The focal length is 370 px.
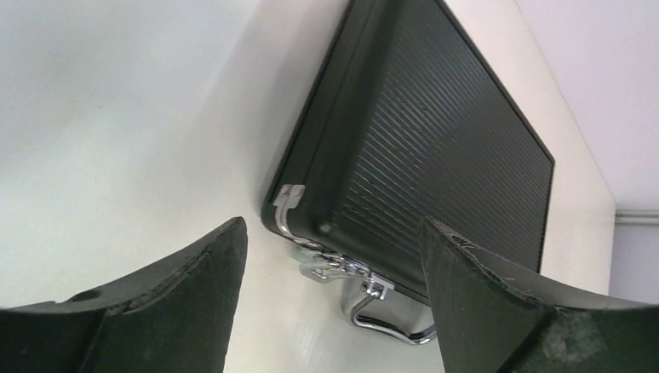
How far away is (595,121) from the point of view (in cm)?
64.9

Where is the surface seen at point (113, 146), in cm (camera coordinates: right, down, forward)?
(-10.8, -2.0, 18.5)

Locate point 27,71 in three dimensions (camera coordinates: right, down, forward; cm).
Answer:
(-13.5, -5.1, 16.4)

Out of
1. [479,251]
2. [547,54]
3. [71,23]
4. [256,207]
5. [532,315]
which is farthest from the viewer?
[547,54]

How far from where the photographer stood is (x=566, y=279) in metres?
0.606

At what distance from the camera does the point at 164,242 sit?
0.199 m

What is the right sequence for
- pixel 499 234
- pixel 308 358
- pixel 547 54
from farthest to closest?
pixel 547 54, pixel 499 234, pixel 308 358

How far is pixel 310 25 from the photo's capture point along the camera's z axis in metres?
0.268

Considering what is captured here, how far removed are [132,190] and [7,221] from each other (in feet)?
0.164

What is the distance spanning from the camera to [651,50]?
0.498 metres

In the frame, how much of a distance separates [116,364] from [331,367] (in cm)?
23.6

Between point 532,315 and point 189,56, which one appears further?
point 189,56

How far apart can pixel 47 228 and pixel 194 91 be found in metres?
0.100

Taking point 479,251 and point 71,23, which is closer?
point 479,251

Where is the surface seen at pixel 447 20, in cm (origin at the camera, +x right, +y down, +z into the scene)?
(9.0, -12.6, 27.3)

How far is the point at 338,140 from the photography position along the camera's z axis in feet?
0.715

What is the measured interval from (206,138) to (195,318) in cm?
14.1

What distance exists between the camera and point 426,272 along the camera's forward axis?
0.139 meters

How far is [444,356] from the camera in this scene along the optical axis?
117 millimetres

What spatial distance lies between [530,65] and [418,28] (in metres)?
0.379

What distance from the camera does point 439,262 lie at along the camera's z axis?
0.391ft

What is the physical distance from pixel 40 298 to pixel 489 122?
321mm

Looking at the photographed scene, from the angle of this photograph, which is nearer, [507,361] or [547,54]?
[507,361]
